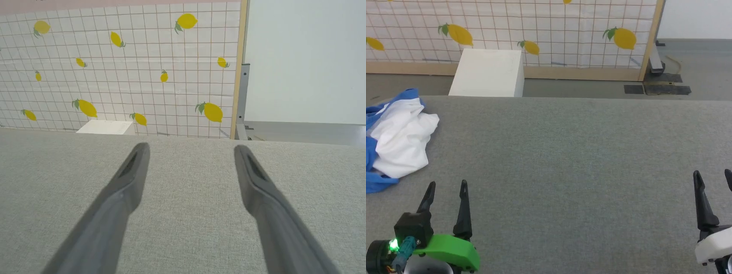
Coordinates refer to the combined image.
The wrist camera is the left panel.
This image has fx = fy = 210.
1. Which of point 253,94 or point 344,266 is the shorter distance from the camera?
Weighing point 253,94 against point 344,266 for camera distance, the nearer is point 344,266.
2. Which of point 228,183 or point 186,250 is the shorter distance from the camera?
Weighing point 228,183 against point 186,250 for camera distance, the nearer is point 186,250.
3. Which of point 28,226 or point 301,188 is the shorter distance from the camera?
Weighing point 28,226 against point 301,188 for camera distance, the nearer is point 28,226.
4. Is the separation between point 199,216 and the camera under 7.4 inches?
No
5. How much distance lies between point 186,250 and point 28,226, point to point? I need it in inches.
The vector from point 186,250 to point 28,226 has a length of 7.5 inches.
